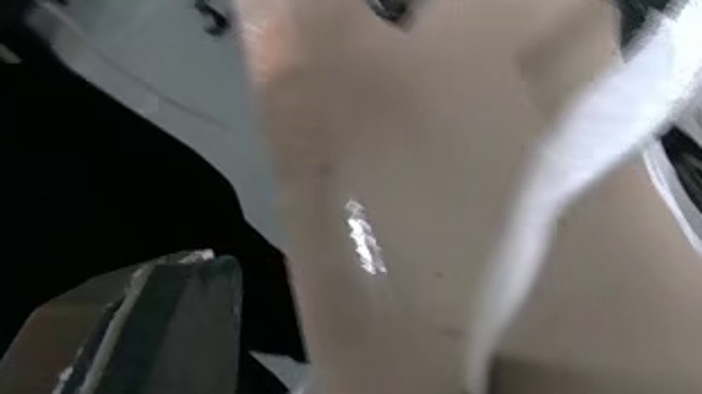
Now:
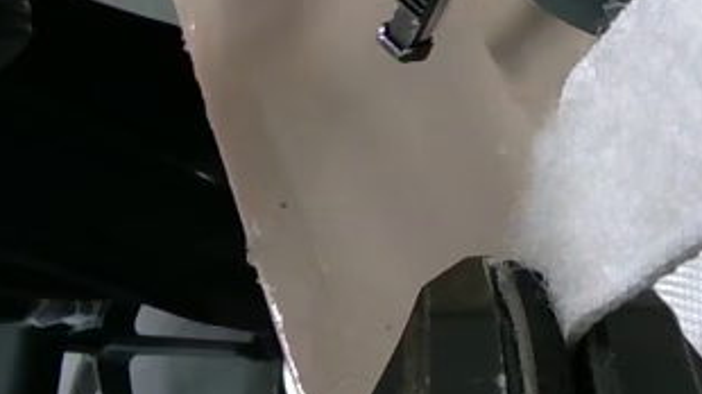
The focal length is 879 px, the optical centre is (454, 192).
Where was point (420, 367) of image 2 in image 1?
on the gripper
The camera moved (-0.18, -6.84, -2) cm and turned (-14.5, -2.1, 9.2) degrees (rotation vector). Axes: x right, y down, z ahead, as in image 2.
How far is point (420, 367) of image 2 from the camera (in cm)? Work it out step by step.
In image 1: it moves with the camera, so can't triangulate
Depth ≈ 6.8 cm
